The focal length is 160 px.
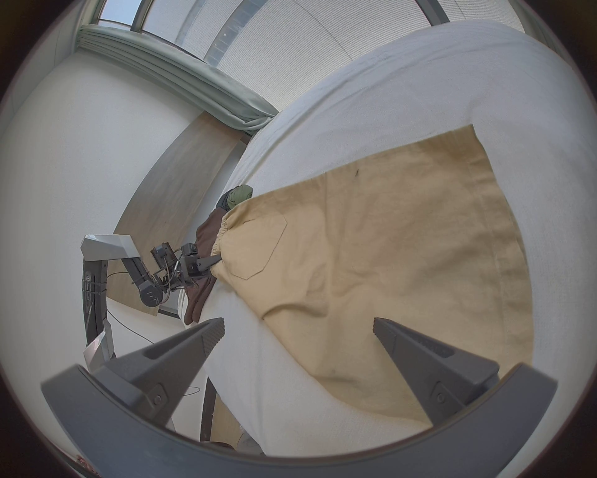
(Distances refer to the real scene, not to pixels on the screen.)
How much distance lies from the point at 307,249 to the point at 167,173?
43.35 inches

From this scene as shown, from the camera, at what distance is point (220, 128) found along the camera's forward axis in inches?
41.49

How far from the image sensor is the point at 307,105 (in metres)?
0.596

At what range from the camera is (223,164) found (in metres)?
1.052

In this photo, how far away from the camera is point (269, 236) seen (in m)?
0.263

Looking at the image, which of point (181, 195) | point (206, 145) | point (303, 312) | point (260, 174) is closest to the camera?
point (303, 312)

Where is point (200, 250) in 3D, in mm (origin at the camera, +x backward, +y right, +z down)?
(-523, -348, 37)

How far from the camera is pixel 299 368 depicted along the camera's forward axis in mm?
153

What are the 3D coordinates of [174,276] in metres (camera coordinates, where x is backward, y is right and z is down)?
(-0.333, -0.304, 0.091)

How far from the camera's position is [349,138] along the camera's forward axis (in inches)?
10.24

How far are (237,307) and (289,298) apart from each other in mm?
177

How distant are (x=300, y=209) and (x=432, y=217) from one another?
176 millimetres

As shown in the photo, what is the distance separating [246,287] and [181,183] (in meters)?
0.996

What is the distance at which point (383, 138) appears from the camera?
7.92 inches

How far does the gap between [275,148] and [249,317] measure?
0.572 meters

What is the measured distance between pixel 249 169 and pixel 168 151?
686 millimetres

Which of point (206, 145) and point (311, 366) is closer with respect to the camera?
point (311, 366)

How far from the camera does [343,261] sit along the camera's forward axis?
15.8cm

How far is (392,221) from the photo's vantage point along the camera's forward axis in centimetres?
14.4

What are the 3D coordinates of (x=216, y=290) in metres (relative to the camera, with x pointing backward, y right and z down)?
(-0.406, -0.226, 0.140)

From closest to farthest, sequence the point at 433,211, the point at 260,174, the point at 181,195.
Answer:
1. the point at 433,211
2. the point at 260,174
3. the point at 181,195

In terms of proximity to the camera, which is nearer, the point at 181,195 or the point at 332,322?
the point at 332,322

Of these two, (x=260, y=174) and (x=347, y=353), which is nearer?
(x=347, y=353)
